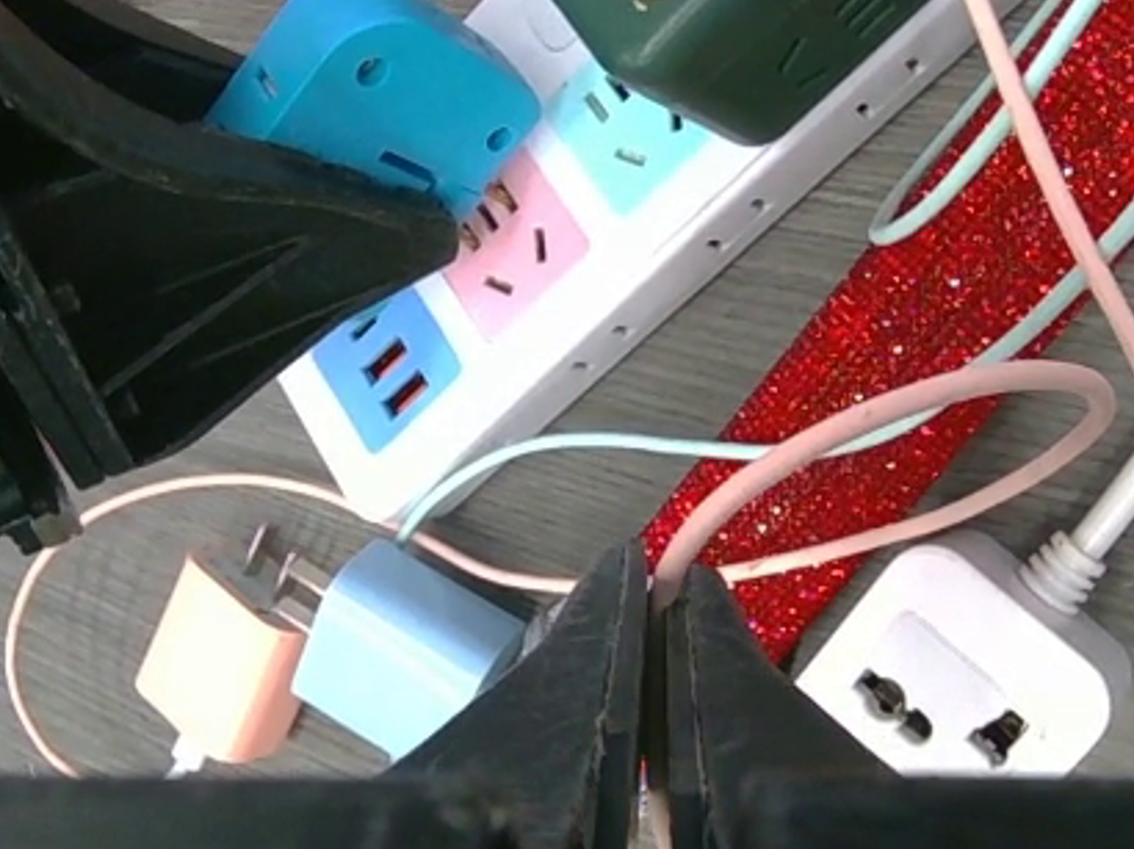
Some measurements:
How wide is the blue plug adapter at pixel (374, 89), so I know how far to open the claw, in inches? 1.3 inches
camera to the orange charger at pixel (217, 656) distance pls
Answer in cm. 31.2 centimetres
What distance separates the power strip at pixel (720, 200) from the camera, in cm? 24.6 centimetres
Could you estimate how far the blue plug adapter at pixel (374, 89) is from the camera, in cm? 21.5 centimetres
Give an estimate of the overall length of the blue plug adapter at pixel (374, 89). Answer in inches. 2.1 inches
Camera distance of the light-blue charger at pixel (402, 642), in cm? 27.4 centimetres
